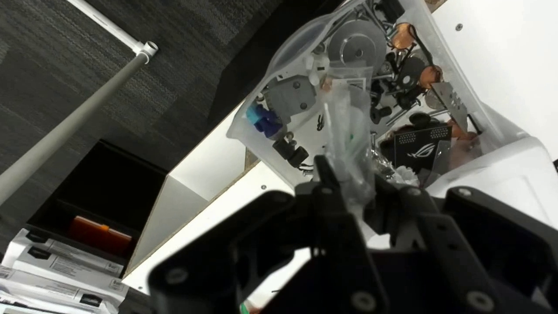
Q1. In this photo, does the surface at x=22, y=175 lie less than 47 in from the point the shot was taken from? Yes or no?
A1. Yes

Q2. In this photo, does the surface at x=522, y=168 lie less than 3.8 in from the point the shot was taken from? Yes or no?
A2. No

Q3. In this photo, does the surface at x=86, y=131 lie less than 120 in from the point the shot was taken from? Yes or no?
A3. Yes

Q4. In this photo, does the surface at x=102, y=117 lie less than 80 in from the point the shot was taken from? Yes or no?
A4. Yes

Q5. In this photo, does the surface at x=73, y=52 lie less than 31 in from the point the shot was taken from? Yes or no?
A5. No

Q6. In this photo, does the surface at x=16, y=175 lie less than 10 in from the point the shot was taken from? Yes or no?
A6. No

Q7. Please verify whether the lens is less than 20 in from the surface at x=73, y=65. Yes or no?
A7. No

Q8. What's the as-the-crow-flies distance from the surface at x=73, y=65 to the surface at x=22, y=175? Use a full sentence.
A8. Taking depth into account, the surface at x=73, y=65 and the surface at x=22, y=175 are 27.6 in apart.

